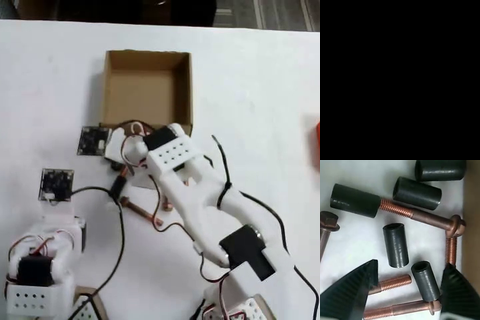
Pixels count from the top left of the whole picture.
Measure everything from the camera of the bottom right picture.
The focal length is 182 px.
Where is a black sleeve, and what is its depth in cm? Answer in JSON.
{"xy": [426, 281], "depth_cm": 16.1}
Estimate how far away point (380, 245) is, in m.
0.161
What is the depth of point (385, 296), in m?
0.178
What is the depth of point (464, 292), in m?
0.096
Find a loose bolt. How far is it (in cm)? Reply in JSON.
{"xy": [320, 250], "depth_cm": 14.3}
